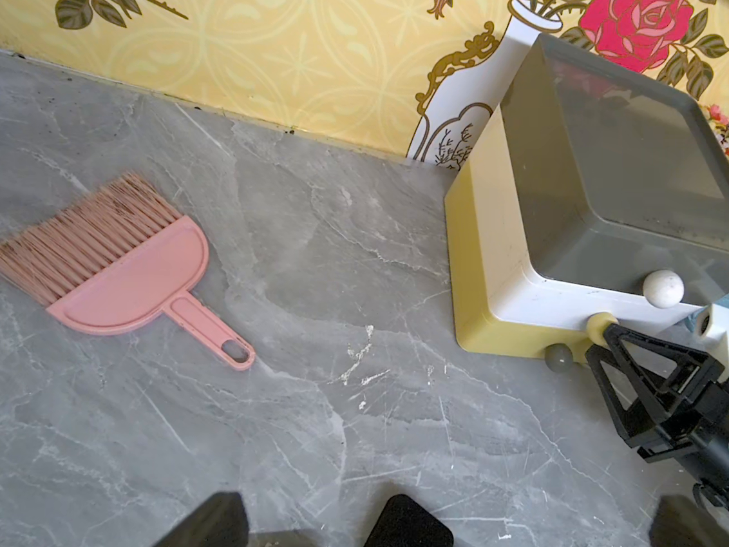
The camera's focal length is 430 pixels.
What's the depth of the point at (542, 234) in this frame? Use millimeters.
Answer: 315
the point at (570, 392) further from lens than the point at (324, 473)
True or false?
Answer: True
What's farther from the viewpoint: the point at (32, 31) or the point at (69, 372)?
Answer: point at (32, 31)
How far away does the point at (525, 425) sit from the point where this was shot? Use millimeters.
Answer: 413
